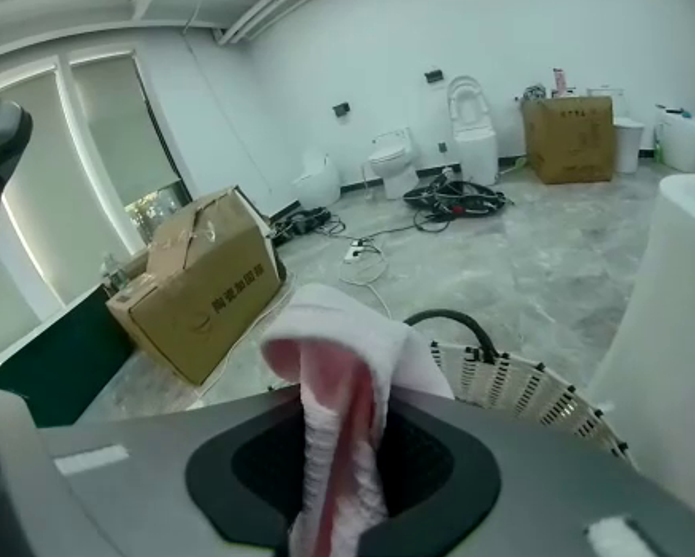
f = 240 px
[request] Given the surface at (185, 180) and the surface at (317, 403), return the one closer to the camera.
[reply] the surface at (317, 403)
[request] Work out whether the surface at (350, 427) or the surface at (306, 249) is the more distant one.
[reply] the surface at (306, 249)
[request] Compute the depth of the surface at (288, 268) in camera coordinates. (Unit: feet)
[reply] about 5.4 feet
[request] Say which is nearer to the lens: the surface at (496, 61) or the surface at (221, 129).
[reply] the surface at (496, 61)
